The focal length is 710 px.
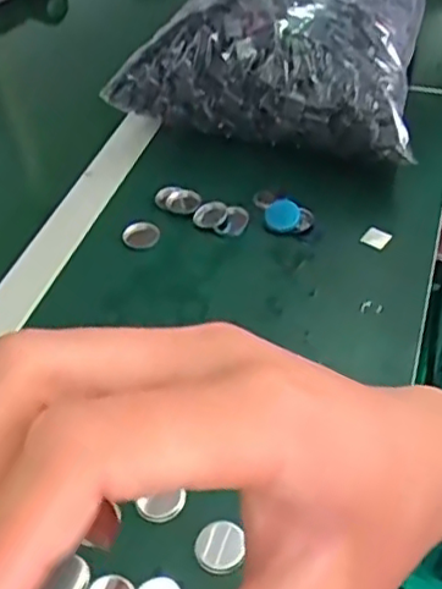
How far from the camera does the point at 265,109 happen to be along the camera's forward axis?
0.655 m

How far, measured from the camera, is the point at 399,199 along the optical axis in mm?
677

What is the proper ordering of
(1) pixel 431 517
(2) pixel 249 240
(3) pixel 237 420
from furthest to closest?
(2) pixel 249 240, (1) pixel 431 517, (3) pixel 237 420

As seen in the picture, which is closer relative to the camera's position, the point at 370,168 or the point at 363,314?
the point at 363,314

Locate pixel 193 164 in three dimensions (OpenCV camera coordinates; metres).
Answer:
(-0.028, -0.136, 0.749)

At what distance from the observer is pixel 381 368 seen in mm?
513

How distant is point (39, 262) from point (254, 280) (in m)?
0.184

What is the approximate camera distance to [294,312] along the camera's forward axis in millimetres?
555

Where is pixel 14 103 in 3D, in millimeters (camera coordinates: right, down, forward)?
(-344, -319, 1213)

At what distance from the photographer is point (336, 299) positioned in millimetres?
560

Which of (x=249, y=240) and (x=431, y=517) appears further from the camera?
(x=249, y=240)

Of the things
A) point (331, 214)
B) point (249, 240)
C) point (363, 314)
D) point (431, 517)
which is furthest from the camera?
point (331, 214)

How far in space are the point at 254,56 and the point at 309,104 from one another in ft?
0.213

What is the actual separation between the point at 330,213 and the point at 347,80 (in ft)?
0.491

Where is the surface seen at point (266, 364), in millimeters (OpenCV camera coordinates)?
(10, 16, 159)

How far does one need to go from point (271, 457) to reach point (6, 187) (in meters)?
1.423

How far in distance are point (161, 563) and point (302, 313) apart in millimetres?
407

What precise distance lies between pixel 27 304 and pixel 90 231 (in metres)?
0.090

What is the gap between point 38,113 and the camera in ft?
4.013

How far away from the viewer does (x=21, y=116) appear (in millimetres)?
1235

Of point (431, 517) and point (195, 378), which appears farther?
point (431, 517)

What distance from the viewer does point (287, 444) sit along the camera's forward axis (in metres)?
0.148

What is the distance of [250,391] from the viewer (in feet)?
0.493
